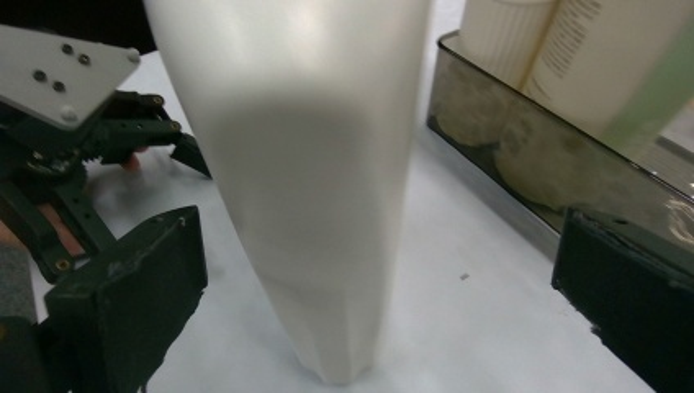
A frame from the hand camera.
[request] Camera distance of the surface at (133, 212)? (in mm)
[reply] 263 millimetres
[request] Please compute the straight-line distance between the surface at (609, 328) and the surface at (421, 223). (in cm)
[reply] 17.8 centimetres
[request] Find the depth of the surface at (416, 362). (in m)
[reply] 0.195 metres
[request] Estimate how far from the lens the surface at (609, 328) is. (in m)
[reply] 0.071 metres
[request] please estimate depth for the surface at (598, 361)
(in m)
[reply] 0.192 metres
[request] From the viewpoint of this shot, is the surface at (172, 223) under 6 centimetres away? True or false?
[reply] False
